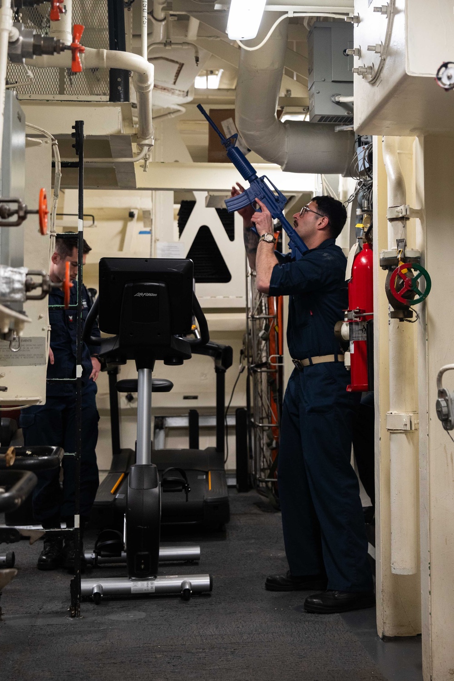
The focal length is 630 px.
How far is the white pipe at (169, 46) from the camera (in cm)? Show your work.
Endpoints: (147, 47), (199, 55)
Physical size ≈ 34.0 cm
Size in pixels = √((199 - 147)² + (55 - 47)²) = 53 px
Distance from the camera = focal length · physical size / size in pixels = 630 · 34.0 / 53 = 404.2 cm
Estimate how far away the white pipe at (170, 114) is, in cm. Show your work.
Endpoints: (152, 118), (185, 107)
Physical size ≈ 27.8 cm
Size in pixels = √((185 - 152)² + (118 - 107)²) = 35 px
Distance from the camera = focal length · physical size / size in pixels = 630 · 27.8 / 35 = 500.4 cm
